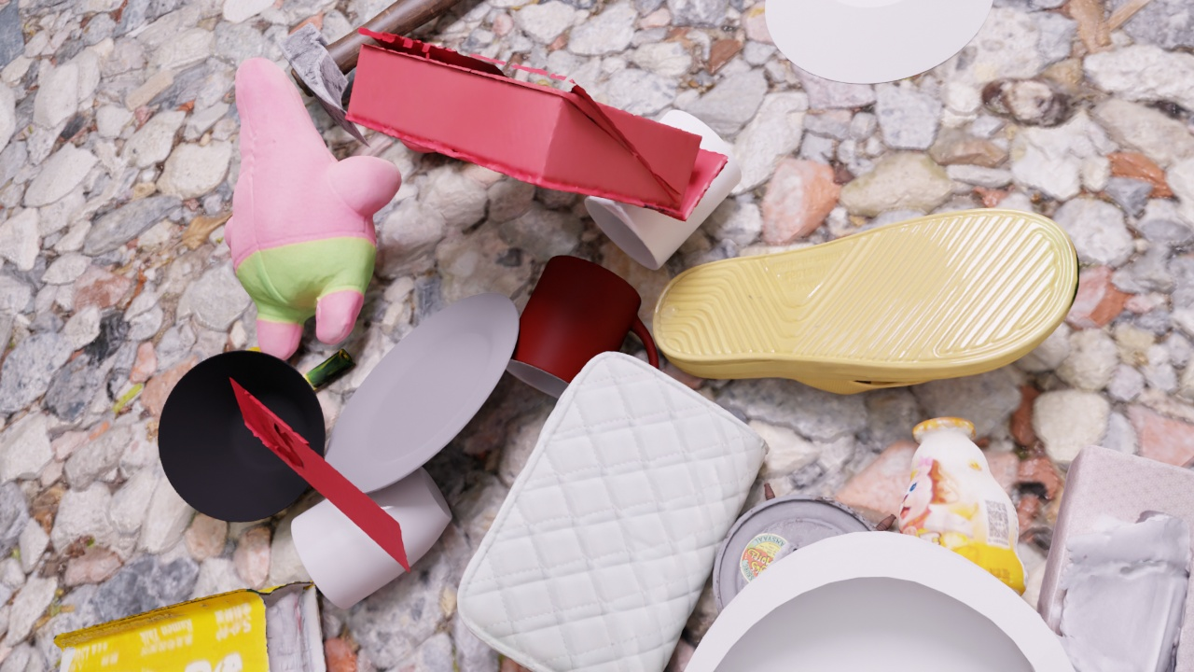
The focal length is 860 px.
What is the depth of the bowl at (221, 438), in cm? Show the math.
Opposite edges: (241, 350), (241, 522)
Actual size ~ 12.9 cm
Size in pixels = 522 - 350 = 172 px
Depth = focal length * actual size / size in pixels = 860 * 12.9 / 172 = 64.5 cm
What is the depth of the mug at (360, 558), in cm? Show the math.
Opposite edges: (307, 574), (441, 492)
Actual size ~ 11.0 cm
Size in pixels = sqrt((441 - 307)**2 + (574 - 492)**2) = 157 px
Depth = focal length * actual size / size in pixels = 860 * 11.0 / 157 = 60.3 cm
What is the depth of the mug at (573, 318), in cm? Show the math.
Opposite edges: (507, 365), (659, 364)
Actual size ~ 10.7 cm
Size in pixels = sqrt((659 - 507)**2 + (365 - 364)**2) = 152 px
Depth = focal length * actual size / size in pixels = 860 * 10.7 / 152 = 60.5 cm
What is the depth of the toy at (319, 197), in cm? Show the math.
Opposite edges: (283, 69), (266, 352)
Actual size ~ 22.5 cm
Size in pixels = sqrt((283 - 266)**2 + (352 - 69)**2) = 284 px
Depth = focal length * actual size / size in pixels = 860 * 22.5 / 284 = 68.1 cm
